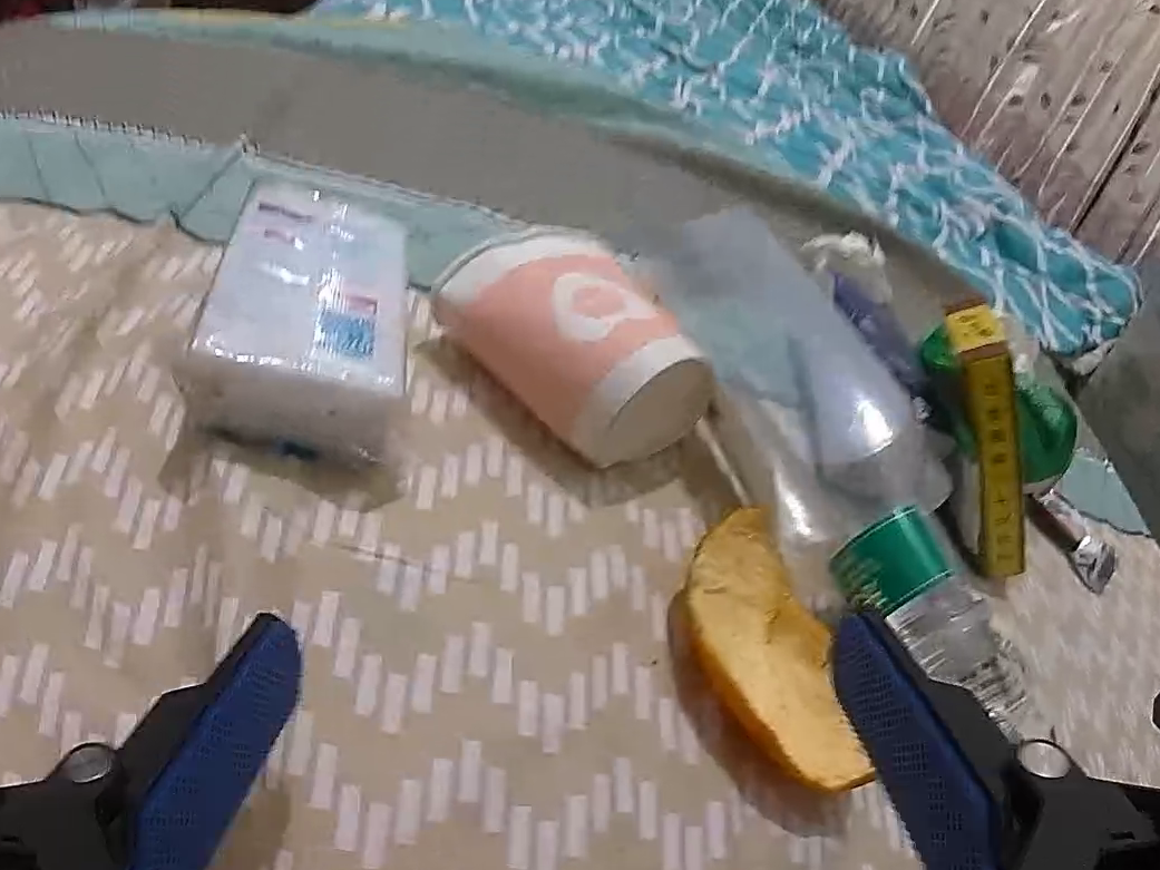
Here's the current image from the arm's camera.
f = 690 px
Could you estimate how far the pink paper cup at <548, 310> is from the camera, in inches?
Close to 8.6 in.
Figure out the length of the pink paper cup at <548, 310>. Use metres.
0.099 m or so.
